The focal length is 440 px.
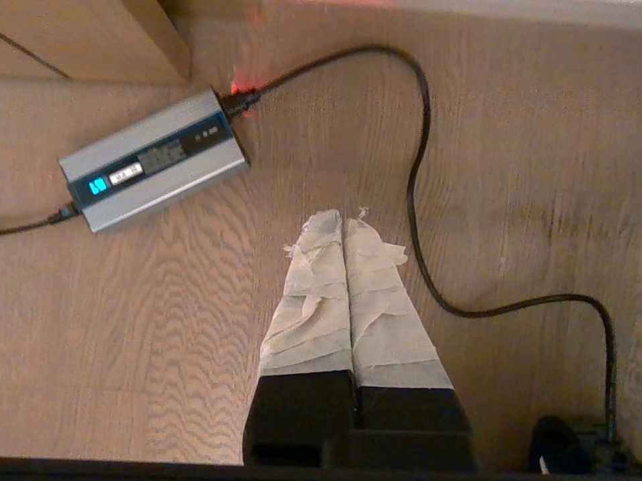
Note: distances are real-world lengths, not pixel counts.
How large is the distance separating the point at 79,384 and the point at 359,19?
2.043 feet

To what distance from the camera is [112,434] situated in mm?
581

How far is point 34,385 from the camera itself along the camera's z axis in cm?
57.6

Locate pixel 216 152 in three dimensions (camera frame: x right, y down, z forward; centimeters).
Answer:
(-12.9, -10.8, 52.6)

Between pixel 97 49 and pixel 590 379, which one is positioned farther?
pixel 590 379

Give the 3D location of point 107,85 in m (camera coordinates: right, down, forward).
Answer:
(-0.286, -0.208, 0.564)

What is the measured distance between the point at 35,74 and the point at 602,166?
749 millimetres

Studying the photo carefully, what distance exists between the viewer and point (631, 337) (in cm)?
60.8

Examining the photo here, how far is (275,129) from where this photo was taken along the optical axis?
57.5 centimetres

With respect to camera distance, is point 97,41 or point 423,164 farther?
point 423,164

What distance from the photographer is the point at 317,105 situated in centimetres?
57.5

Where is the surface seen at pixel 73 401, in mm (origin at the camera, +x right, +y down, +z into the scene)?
(-344, 224, 578)

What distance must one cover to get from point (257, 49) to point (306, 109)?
10.2cm

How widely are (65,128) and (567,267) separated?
70.2 cm

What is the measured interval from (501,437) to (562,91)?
0.474 metres

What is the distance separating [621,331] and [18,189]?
84.3 cm

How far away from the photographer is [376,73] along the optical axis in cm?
57.8

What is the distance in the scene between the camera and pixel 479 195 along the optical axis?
59.0 cm

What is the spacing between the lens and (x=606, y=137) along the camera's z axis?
1.958 ft

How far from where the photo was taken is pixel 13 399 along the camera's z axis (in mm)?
575

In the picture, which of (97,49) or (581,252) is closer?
(97,49)
